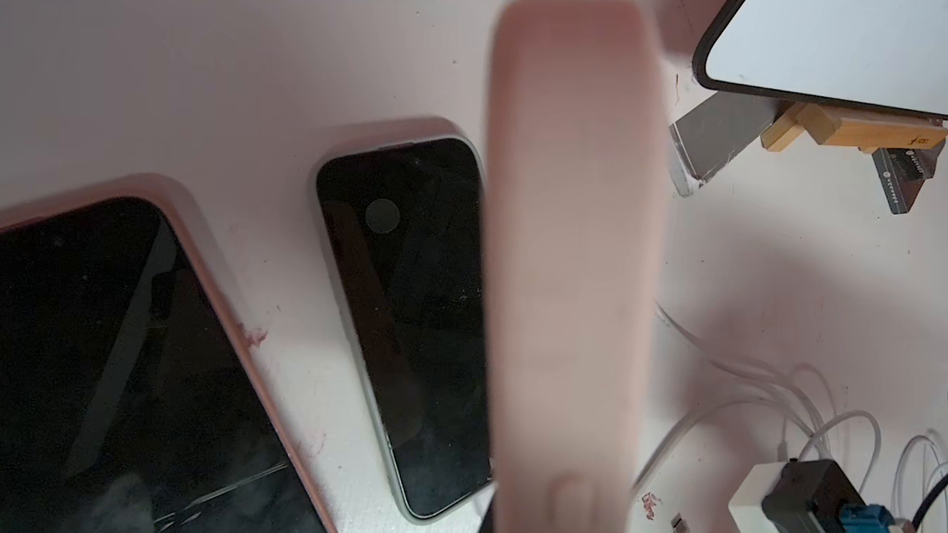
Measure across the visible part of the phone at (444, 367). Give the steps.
Actual size ≈ 14.5 cm
Edge pixels: (389, 147), (476, 490)
Apparent size = √((476 - 389)² + (490 - 147)²) = 354 px
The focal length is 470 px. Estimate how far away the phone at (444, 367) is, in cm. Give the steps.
Depth = focal length · actual size / apparent size = 470 · 14.5 / 354 = 19.3 cm
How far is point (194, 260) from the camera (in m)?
0.16
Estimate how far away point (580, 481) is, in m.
0.04
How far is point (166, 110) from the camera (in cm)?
16.6
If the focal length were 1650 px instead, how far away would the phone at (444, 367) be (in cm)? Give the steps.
Depth = focal length · actual size / apparent size = 1650 · 14.5 / 354 = 67.6 cm
